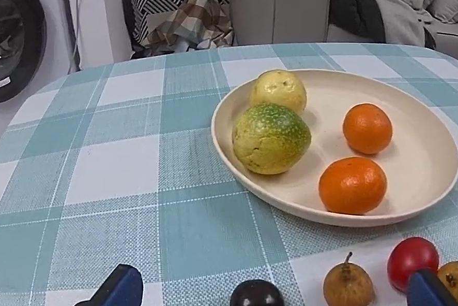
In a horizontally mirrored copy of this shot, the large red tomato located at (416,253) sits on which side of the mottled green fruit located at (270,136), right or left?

Left

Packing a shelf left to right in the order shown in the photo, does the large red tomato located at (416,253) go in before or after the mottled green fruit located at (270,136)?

After

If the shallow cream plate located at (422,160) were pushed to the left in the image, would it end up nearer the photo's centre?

Yes

